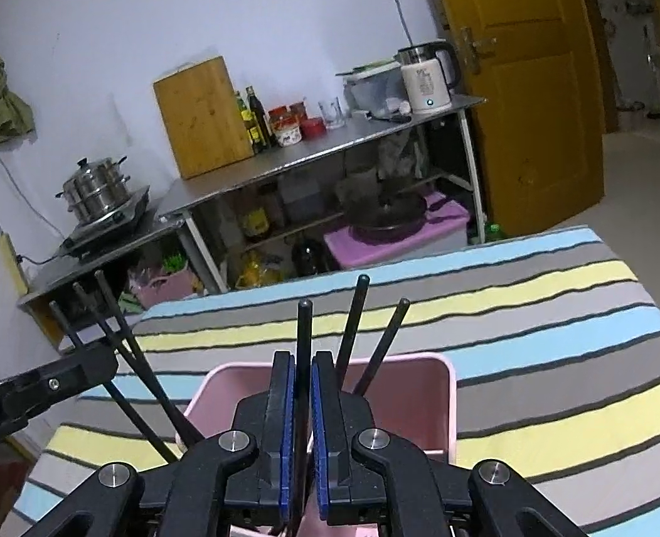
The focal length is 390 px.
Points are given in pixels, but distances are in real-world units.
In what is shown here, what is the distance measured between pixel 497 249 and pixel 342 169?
118.0cm

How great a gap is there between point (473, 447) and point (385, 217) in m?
1.148

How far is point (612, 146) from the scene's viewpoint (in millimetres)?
2224

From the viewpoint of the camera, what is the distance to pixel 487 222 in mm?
1548

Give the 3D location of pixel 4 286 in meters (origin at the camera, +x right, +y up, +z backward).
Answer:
(-1.151, -0.065, -1.014)

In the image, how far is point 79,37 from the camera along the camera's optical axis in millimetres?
1141

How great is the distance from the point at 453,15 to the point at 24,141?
6.029 ft

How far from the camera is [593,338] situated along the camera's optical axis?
0.300 meters

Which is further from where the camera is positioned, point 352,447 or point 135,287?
point 135,287

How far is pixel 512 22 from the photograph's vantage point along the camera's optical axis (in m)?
1.193

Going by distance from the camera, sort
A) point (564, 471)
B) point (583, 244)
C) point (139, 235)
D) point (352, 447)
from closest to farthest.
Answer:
point (352, 447) < point (564, 471) < point (583, 244) < point (139, 235)

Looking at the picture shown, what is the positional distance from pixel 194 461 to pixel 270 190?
150.0cm

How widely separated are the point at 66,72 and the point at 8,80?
31.3 cm

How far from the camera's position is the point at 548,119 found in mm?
1416

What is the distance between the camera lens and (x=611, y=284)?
1.158 feet

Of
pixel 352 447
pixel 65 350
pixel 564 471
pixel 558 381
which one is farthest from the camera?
pixel 65 350

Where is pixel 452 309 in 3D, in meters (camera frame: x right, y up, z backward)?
(0.138, -0.045, -0.416)

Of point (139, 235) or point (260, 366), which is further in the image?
point (139, 235)

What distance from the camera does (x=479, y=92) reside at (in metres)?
1.292

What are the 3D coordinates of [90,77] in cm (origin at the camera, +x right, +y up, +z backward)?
(-97.8, 79.8, -123.1)

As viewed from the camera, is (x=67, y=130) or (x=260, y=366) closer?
(x=260, y=366)

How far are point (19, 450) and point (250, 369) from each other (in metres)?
1.474

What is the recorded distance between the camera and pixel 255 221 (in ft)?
4.943
